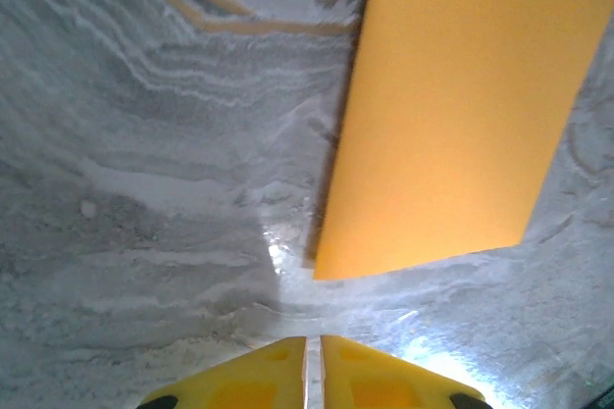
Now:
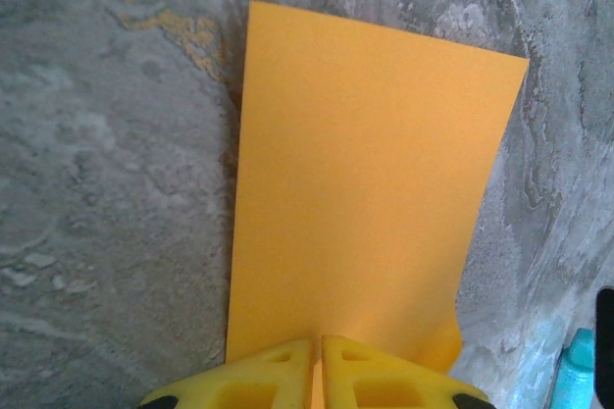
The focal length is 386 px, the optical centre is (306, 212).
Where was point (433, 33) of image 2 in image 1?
out of view
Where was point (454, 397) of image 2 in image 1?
on the gripper
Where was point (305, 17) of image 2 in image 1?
out of view
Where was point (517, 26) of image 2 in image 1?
out of view
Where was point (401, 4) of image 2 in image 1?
out of view
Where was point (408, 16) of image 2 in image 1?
out of view
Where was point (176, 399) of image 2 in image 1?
on the gripper
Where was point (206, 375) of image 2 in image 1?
on the gripper
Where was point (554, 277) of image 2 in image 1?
out of view
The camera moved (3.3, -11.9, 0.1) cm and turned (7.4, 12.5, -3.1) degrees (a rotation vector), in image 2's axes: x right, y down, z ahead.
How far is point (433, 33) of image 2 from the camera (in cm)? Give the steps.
Same point in image 1: out of view, so can't triangulate
Depth by eye ~ 8.6 cm
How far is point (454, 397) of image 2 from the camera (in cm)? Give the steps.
Same point in image 1: it moves with the camera, so can't triangulate
Depth by eye ~ 6.1 cm
